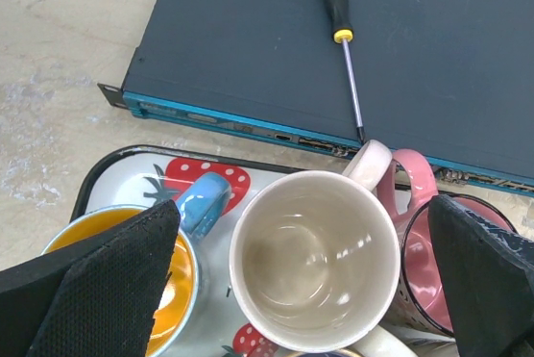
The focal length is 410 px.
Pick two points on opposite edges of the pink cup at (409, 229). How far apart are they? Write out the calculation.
Actual span ≈ 11.2 cm
Opposite edges: (401, 149), (420, 329)
Apparent span = √((420 - 401)² + (329 - 149)²) = 181 px
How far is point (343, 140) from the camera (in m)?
0.35
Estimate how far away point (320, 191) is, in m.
0.25
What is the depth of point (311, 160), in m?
0.38
